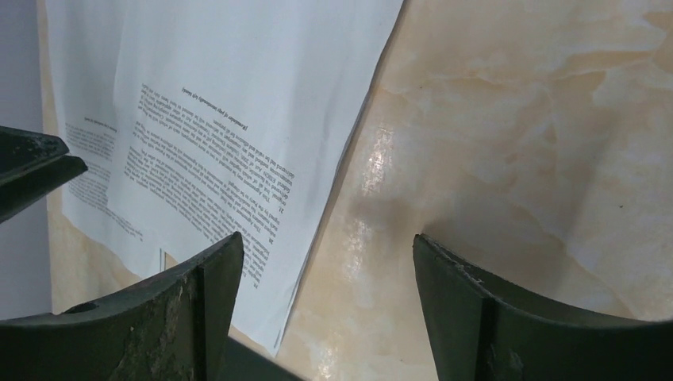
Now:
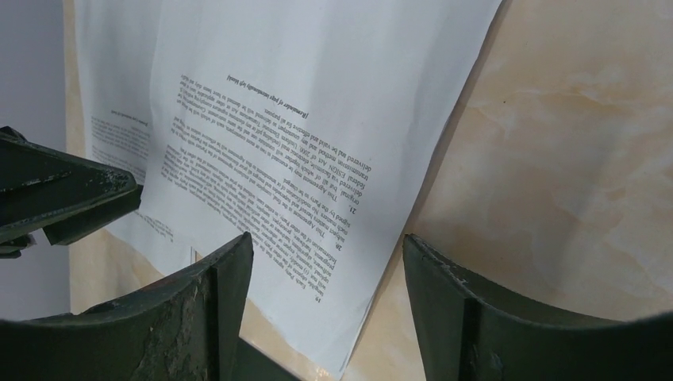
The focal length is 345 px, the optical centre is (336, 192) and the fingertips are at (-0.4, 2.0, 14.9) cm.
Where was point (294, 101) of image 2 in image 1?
[236, 114]
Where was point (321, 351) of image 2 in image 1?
[259, 329]
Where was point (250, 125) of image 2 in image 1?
[201, 132]
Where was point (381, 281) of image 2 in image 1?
[305, 268]
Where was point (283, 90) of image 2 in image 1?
[228, 104]
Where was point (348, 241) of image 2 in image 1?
[277, 236]
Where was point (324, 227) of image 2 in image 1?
[260, 224]
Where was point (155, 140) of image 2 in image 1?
[119, 142]
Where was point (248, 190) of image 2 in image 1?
[200, 190]
